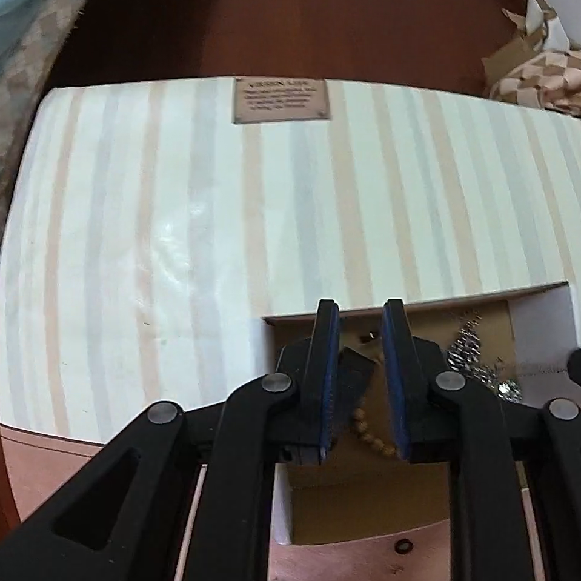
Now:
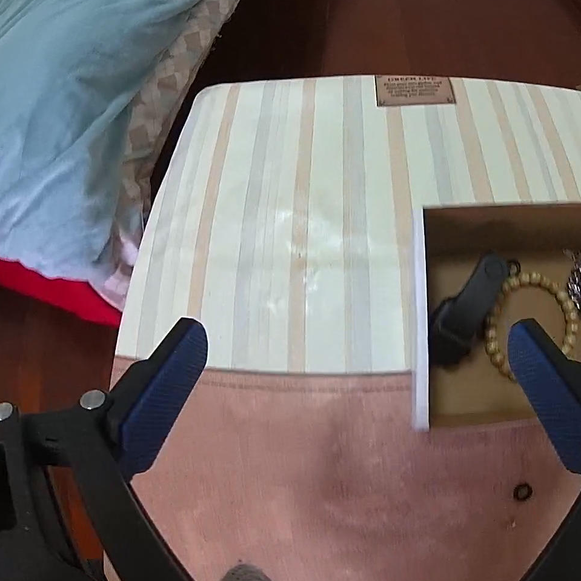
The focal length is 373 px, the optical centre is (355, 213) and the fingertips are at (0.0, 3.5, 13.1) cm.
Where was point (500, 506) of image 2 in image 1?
[383, 558]
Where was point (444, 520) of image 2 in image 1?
[331, 570]
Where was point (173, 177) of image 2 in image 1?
[17, 215]
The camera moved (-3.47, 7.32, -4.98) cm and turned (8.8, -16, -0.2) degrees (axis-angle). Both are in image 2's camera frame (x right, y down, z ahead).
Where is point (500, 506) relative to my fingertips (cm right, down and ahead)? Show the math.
In image 1: (383, 558)
Lens distortion: too large to triangulate
Depth by eye ~ 17.6 cm
Right of the camera ~ 9.7 cm
Down from the camera ~ 19.6 cm
From the fingertips = (right, down, depth) - fingertips = (9.7, 19.6, 17.6) - (0.0, 3.5, 13.1) = (9.7, 16.1, 4.5) cm
Between the fingers? no
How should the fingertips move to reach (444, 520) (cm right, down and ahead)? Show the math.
In image 1: (331, 570)
Lens distortion: too large to triangulate
Depth by eye ~ 17.7 cm
Right of the camera ~ 5.9 cm
Down from the camera ~ 20.2 cm
From the fingertips = (right, down, depth) - fingertips = (5.9, 20.2, 17.7) - (0.0, 3.5, 13.1) = (5.9, 16.7, 4.6) cm
Between the fingers? no
